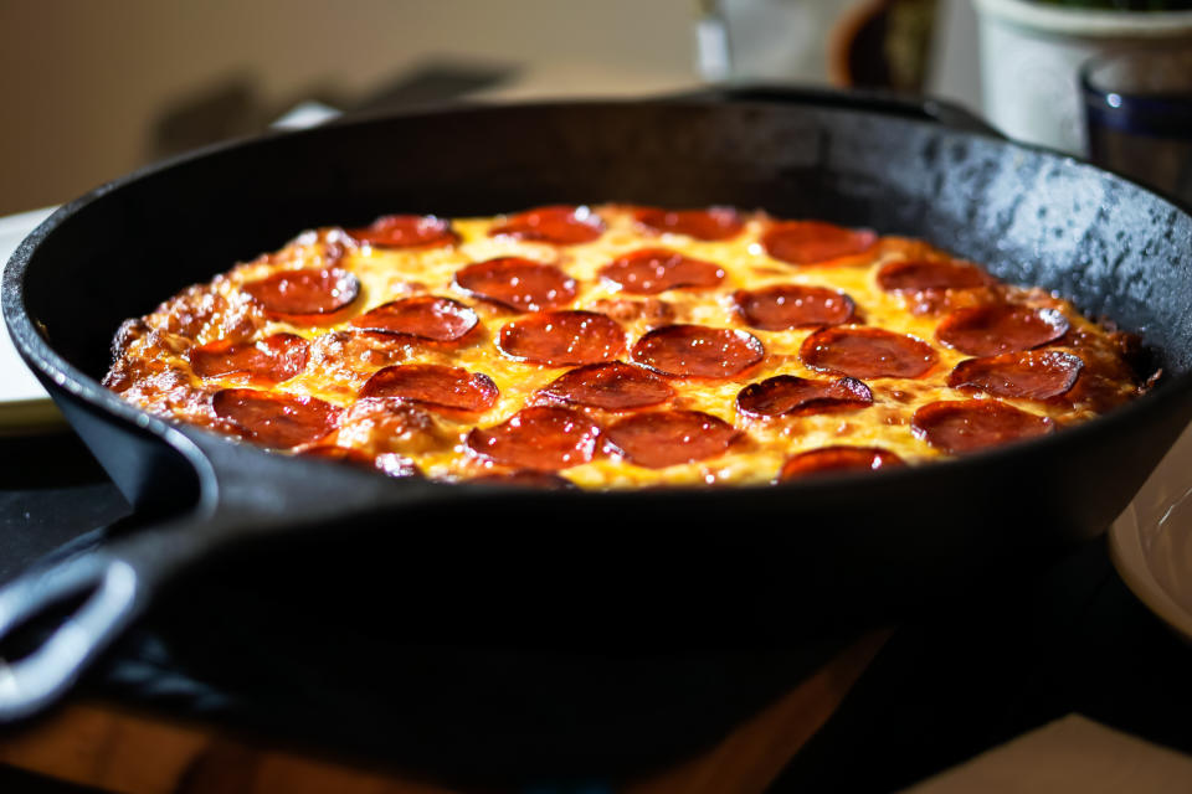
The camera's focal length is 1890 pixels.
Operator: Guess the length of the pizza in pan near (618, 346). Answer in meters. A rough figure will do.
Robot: It measures roughly 0.26 m.
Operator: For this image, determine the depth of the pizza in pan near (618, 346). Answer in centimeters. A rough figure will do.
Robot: Estimated at 49 cm.
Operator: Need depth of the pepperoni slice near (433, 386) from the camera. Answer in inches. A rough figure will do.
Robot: The camera is 18 in from the pepperoni slice near (433, 386).
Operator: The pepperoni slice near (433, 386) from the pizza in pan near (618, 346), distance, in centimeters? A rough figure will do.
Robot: ~5 cm
